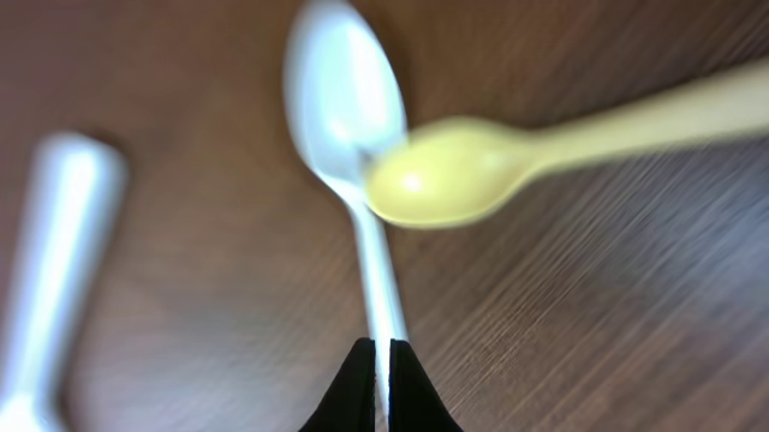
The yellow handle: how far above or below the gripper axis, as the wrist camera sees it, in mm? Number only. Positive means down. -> -49
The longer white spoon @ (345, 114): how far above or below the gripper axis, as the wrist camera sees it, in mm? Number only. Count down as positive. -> -45
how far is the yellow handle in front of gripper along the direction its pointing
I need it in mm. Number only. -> 64
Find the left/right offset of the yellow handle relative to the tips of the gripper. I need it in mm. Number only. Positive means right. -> +113
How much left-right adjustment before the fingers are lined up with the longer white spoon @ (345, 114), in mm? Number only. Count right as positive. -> -13
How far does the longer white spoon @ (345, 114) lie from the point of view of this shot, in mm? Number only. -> 142
